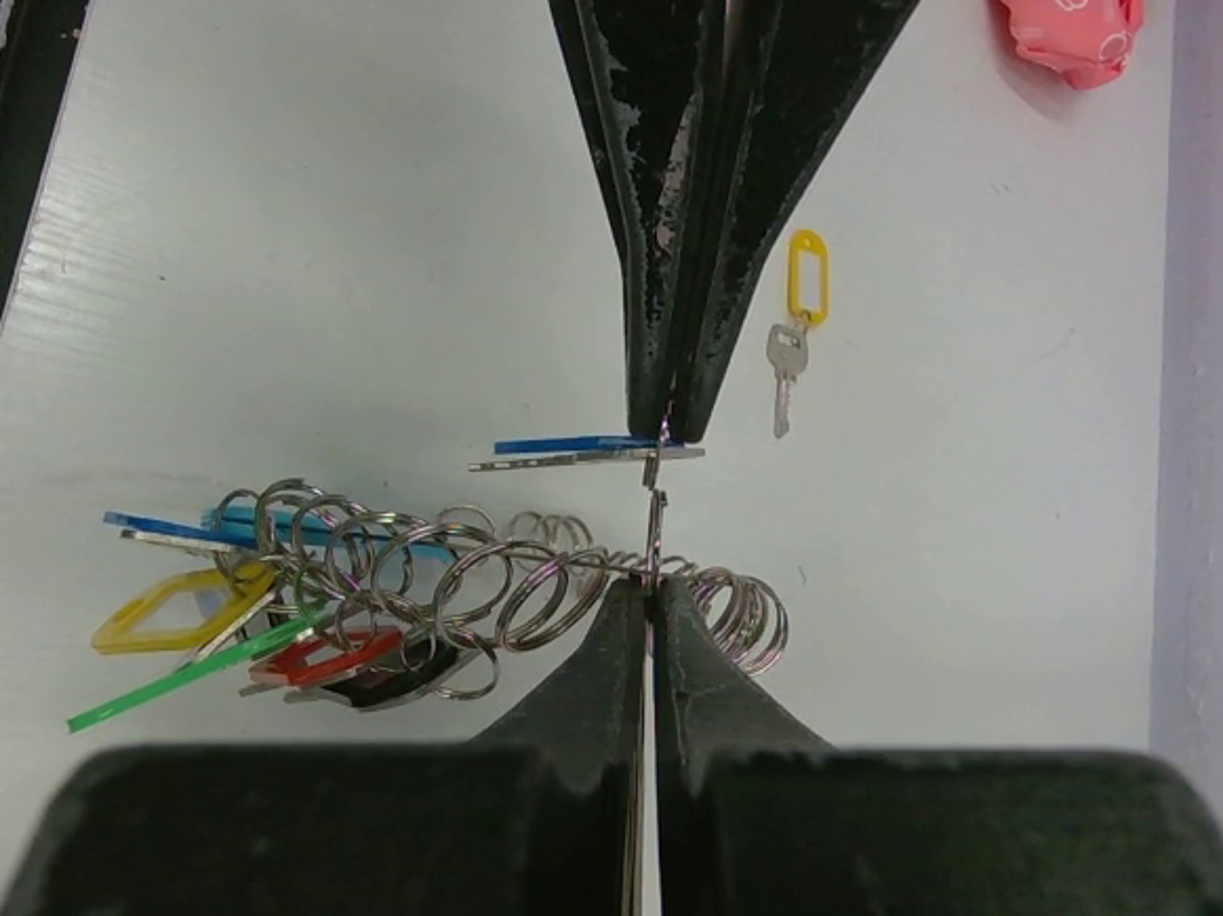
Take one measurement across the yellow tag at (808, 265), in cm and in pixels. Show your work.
Real span ~ 4.7 cm
Endpoints: (808, 230), (808, 325)
Apparent span = 325 - 230 = 95 px
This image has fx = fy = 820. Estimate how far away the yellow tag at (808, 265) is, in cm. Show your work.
Depth = focal length * real span / apparent span = 820 * 4.7 / 95 = 40.6 cm
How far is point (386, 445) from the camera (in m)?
0.269
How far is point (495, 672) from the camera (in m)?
0.288
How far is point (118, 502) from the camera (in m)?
0.224
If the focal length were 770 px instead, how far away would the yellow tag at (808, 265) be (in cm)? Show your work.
Depth = focal length * real span / apparent span = 770 * 4.7 / 95 = 38.1 cm
